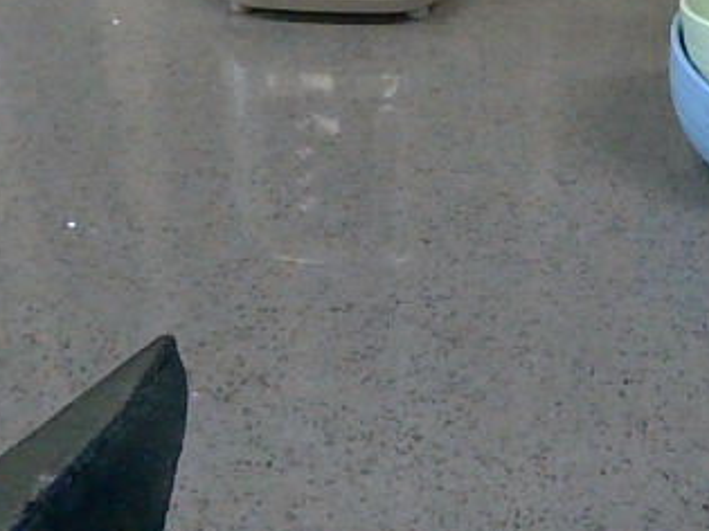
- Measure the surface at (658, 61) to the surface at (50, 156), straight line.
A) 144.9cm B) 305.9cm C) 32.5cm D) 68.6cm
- C
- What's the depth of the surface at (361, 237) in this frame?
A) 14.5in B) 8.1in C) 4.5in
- A
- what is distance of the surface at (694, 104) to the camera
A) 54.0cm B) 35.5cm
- B
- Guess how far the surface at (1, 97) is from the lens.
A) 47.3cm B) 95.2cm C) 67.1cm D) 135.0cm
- A
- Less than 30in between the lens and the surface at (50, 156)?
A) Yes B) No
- A
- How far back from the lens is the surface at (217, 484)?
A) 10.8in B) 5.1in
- A
